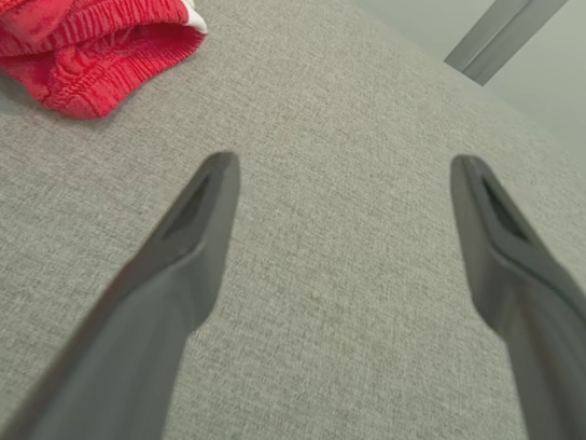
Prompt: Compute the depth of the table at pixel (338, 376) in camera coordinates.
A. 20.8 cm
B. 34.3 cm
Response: A

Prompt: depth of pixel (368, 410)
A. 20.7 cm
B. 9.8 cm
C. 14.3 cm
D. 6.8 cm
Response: A

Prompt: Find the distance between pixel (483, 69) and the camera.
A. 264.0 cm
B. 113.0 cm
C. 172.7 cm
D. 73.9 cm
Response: D

